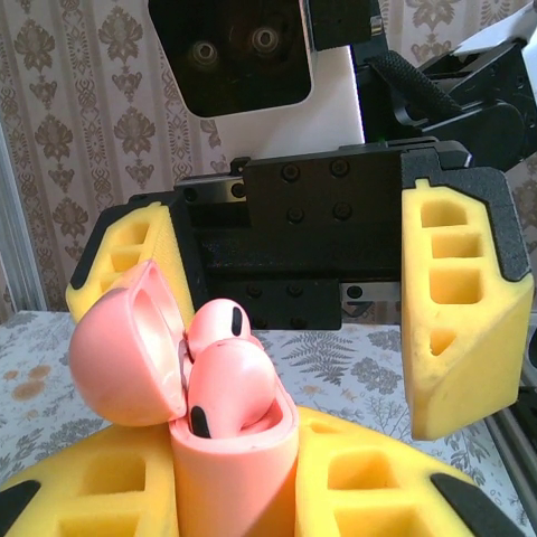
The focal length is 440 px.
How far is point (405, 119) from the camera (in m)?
0.21
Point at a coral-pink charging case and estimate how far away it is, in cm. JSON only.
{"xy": [129, 363], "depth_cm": 6.2}
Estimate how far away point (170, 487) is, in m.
0.06
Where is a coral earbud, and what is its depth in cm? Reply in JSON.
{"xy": [234, 377], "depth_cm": 6.9}
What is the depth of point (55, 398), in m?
0.54
